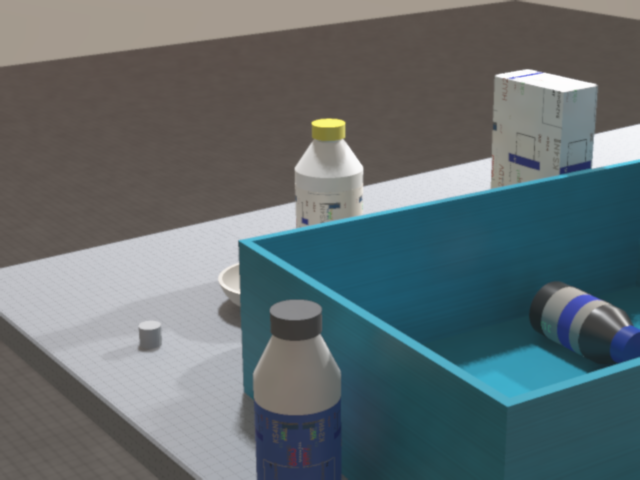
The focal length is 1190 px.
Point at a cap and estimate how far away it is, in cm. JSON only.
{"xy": [150, 334], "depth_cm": 95.9}
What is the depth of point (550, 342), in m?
0.96
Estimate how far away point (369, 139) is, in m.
4.06
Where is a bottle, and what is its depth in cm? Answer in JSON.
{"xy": [584, 324], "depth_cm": 90.7}
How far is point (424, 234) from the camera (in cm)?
92.8
